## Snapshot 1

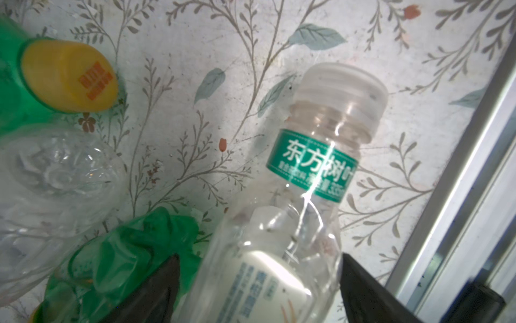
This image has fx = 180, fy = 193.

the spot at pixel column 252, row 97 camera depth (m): 0.112
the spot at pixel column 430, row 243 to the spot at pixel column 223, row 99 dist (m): 0.161
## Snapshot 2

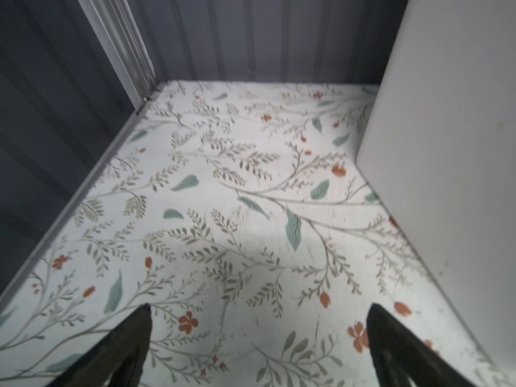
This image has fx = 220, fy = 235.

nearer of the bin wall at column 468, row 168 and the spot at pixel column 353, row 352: bin wall at column 468, row 168
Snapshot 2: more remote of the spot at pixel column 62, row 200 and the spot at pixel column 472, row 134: spot at pixel column 62, row 200
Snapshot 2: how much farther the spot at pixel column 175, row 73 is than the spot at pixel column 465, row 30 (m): 0.299
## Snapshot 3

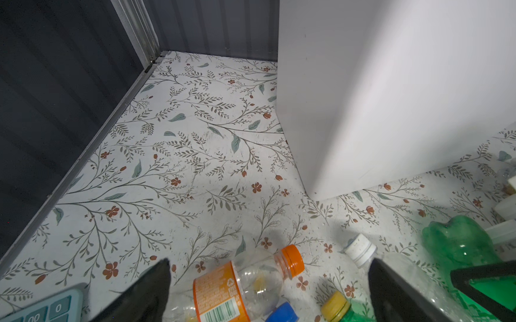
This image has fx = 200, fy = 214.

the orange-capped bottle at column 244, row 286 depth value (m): 0.196
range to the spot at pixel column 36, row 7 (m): 0.317
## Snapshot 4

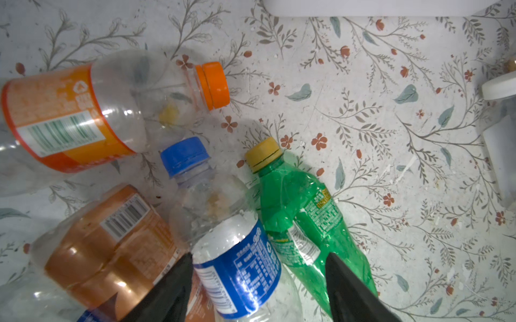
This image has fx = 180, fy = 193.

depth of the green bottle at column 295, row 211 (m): 0.151
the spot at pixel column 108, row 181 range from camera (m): 0.151
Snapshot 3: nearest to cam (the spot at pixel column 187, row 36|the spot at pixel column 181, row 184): spot at pixel column 181, row 184
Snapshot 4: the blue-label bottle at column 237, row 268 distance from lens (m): 0.114
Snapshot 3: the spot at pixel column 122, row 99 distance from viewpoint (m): 0.498
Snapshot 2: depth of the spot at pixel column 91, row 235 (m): 0.216
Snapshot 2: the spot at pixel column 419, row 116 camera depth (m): 0.151
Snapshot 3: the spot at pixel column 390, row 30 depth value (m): 0.105
